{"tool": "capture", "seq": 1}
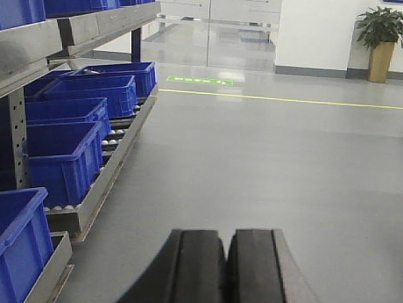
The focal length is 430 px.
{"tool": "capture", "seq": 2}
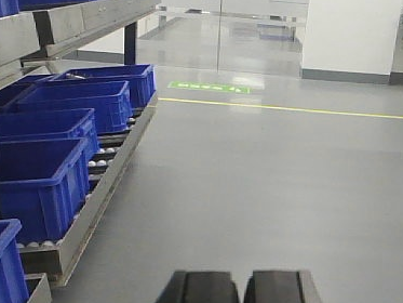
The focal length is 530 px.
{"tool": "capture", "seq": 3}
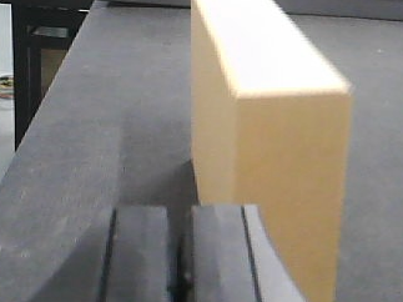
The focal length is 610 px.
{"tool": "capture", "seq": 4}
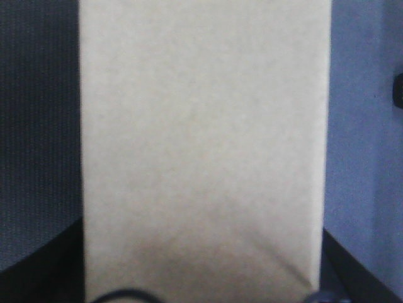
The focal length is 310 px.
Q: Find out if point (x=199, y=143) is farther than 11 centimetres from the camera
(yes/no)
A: no
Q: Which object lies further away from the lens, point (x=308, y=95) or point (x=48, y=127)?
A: point (x=48, y=127)
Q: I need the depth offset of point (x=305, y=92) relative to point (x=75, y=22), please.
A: around -7 centimetres
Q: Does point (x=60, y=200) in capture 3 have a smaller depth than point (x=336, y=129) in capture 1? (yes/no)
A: yes
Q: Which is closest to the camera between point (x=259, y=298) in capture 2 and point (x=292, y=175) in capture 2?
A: point (x=259, y=298) in capture 2
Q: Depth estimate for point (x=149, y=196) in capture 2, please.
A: around 258 centimetres
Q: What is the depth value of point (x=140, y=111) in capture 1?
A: around 233 centimetres
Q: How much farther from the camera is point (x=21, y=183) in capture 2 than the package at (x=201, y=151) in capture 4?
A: 121 centimetres
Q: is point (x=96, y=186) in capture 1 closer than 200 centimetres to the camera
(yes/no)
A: yes
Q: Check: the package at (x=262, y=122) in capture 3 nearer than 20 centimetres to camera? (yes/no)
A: no
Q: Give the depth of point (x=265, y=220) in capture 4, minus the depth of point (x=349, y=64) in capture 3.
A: -74 centimetres
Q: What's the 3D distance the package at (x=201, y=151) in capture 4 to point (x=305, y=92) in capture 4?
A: around 3 centimetres
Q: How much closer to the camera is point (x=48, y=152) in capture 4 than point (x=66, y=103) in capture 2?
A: 214 centimetres
